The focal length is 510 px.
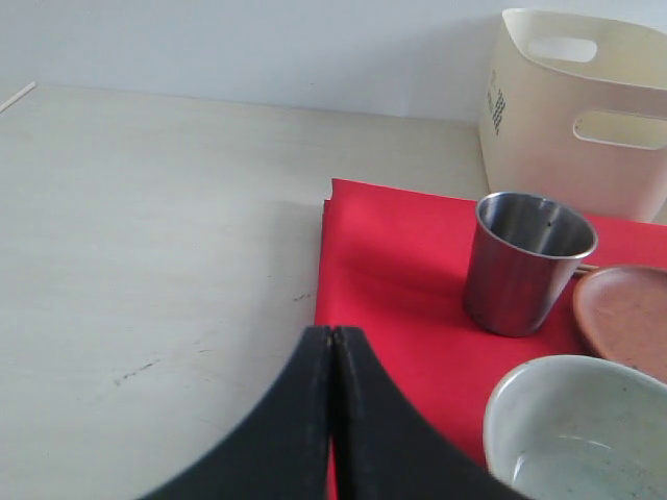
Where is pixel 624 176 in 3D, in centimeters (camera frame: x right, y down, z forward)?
(25.3, -4.3, 44.7)

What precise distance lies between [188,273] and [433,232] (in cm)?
20.1

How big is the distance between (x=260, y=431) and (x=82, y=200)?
0.447 meters

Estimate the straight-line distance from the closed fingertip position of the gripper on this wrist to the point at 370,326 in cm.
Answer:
24.4

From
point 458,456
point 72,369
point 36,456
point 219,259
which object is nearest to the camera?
point 458,456

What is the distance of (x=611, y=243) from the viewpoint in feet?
1.483

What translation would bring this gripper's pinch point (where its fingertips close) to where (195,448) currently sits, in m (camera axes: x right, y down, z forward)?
(-0.076, 0.089, 0.163)

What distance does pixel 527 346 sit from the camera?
35.8 centimetres

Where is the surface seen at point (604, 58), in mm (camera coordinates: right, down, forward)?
(325, -200, 617)

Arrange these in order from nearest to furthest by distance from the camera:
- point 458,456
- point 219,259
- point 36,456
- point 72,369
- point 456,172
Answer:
point 458,456, point 36,456, point 72,369, point 219,259, point 456,172

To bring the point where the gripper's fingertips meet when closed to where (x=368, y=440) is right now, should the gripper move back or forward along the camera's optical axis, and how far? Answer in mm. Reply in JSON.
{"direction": "back", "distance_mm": 47}

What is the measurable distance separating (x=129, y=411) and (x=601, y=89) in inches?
15.86

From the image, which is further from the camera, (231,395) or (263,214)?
(263,214)

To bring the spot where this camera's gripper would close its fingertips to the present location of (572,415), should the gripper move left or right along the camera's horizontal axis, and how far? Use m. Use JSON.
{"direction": "right", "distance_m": 0.132}

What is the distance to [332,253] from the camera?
1.296 feet

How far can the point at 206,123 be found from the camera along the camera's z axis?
612mm

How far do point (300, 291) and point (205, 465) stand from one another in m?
0.326

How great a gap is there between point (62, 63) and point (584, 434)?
675 millimetres

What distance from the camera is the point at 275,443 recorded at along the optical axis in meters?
0.071

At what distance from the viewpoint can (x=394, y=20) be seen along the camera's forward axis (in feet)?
1.995

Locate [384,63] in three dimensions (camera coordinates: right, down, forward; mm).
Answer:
(65, -203, 637)

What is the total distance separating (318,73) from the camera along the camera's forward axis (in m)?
0.646

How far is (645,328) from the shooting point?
375mm

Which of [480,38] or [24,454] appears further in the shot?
[480,38]

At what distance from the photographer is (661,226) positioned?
0.466 meters

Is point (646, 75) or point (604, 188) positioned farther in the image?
point (646, 75)

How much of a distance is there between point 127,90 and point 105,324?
0.412 metres
